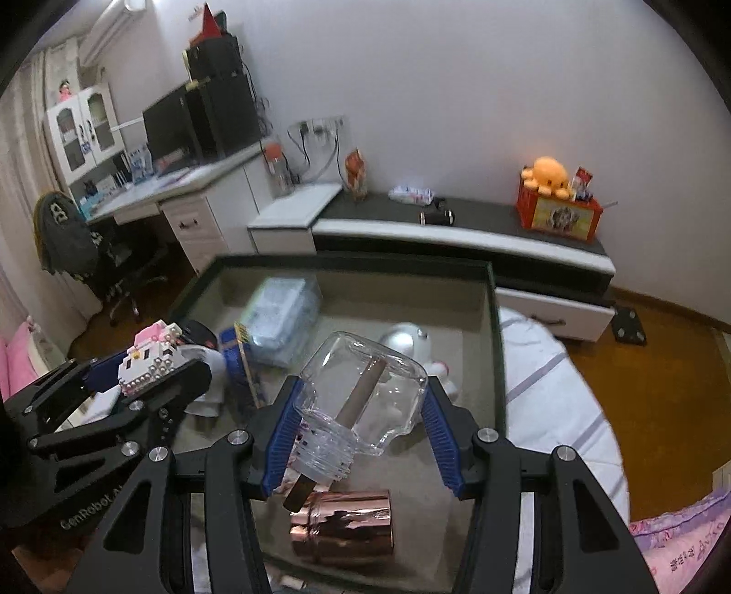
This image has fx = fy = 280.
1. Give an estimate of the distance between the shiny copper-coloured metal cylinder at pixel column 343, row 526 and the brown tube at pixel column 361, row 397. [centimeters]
6.9 cm
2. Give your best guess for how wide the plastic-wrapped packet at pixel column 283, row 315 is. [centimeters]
7.0 cm
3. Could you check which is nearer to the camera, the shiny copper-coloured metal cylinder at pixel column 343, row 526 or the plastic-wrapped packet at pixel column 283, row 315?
The shiny copper-coloured metal cylinder
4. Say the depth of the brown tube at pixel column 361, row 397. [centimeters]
11.1 cm
